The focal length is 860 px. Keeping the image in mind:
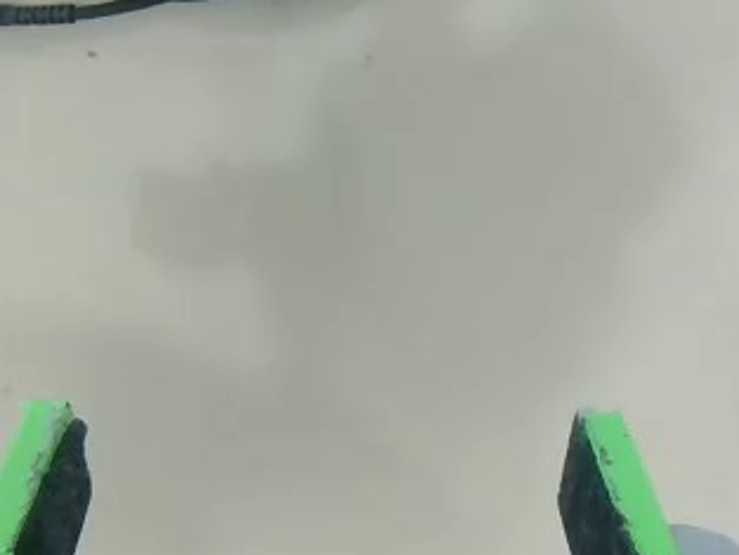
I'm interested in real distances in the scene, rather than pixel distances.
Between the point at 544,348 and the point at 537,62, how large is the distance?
3.80 inches

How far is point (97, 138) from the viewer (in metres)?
0.277

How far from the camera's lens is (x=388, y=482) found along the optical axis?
0.307 m

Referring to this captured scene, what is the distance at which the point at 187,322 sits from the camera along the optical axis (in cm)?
29.4

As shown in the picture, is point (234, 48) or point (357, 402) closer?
point (234, 48)

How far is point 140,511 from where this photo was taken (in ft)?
1.046

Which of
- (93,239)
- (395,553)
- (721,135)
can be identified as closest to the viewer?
(721,135)

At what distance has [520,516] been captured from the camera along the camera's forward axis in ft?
1.013

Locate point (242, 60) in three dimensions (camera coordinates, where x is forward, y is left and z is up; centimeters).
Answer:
(26.7, 4.1, 6.9)

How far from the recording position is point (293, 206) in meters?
0.280

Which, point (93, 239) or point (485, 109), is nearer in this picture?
point (485, 109)

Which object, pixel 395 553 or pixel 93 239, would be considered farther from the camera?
pixel 395 553

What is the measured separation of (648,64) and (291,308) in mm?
143

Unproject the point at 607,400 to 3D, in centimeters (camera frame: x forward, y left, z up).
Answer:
(29.3, -8.4, -4.4)

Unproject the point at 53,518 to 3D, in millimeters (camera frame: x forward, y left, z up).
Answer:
(119, 47, -36)

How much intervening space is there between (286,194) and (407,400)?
3.25 inches

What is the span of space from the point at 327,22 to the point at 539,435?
0.160m

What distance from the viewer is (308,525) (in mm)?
315

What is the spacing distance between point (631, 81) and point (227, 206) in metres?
0.138

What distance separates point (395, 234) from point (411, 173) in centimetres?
2.1

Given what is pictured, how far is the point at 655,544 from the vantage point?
3.96 inches

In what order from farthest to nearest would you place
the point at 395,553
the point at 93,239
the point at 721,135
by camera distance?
1. the point at 395,553
2. the point at 93,239
3. the point at 721,135

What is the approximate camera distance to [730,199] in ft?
0.886
